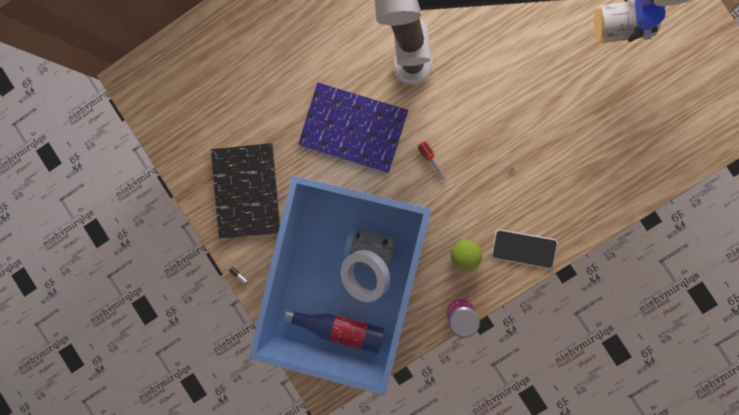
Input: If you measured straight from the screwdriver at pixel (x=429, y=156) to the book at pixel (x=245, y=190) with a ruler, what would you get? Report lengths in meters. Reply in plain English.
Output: Between the screwdriver at pixel (x=429, y=156) and the book at pixel (x=245, y=190), the distance is 0.44 meters.
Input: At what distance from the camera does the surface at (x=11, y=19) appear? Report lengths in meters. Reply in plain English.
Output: The camera's distance to the surface at (x=11, y=19) comes out to 1.11 meters.
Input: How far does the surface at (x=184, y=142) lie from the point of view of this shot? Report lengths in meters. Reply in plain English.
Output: Measured from the camera, the surface at (x=184, y=142) is 1.45 meters away.
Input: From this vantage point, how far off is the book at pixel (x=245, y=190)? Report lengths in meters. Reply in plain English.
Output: The camera is separated from the book at pixel (x=245, y=190) by 1.43 meters.
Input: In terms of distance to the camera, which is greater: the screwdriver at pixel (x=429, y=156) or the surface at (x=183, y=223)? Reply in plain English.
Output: Between the screwdriver at pixel (x=429, y=156) and the surface at (x=183, y=223), the greater distance from the camera belongs to the surface at (x=183, y=223).
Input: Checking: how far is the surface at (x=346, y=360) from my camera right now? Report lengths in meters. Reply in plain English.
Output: The estimated depth of the surface at (x=346, y=360) from the camera is 1.39 meters.
